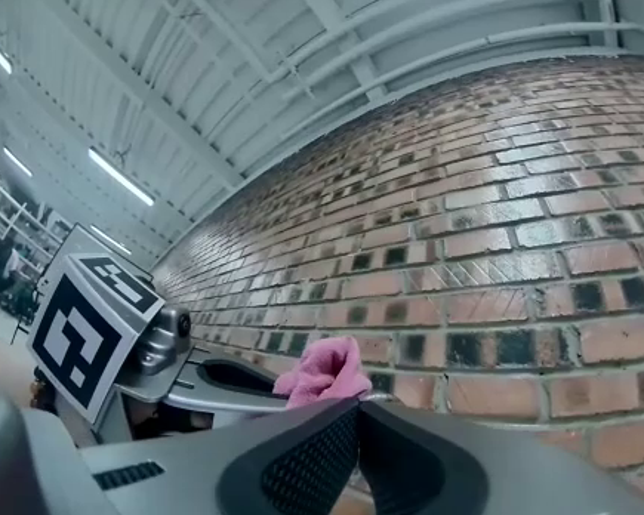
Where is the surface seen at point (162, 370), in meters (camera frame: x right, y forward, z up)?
(-0.109, 0.125, -0.070)

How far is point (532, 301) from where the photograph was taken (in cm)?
21.1

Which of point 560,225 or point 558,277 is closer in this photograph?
point 558,277

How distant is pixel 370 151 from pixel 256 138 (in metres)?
1.634

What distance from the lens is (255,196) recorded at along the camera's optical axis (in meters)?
1.418

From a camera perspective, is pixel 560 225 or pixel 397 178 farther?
pixel 397 178

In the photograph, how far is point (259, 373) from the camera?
0.555ft

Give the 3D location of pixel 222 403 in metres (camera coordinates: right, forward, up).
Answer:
(-0.065, 0.118, -0.087)

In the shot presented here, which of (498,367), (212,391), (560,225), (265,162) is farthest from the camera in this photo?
(265,162)

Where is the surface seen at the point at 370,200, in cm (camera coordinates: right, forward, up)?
(12.6, 58.3, 15.4)

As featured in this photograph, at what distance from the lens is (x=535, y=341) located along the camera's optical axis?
183 mm

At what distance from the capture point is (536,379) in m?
0.158

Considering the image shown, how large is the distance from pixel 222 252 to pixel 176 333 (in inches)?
42.88

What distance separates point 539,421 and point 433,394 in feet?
0.443

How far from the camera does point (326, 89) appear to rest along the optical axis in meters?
1.508

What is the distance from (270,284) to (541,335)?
621 millimetres

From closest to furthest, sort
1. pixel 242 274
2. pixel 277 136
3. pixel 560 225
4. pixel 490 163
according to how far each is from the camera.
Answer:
pixel 560 225, pixel 490 163, pixel 242 274, pixel 277 136

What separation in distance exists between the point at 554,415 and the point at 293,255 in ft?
2.125

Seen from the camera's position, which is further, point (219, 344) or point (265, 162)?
point (265, 162)

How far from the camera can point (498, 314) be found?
9.19 inches

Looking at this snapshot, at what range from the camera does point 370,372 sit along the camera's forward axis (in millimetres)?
305

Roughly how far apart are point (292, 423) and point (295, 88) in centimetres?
173.2

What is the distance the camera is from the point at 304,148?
1445mm
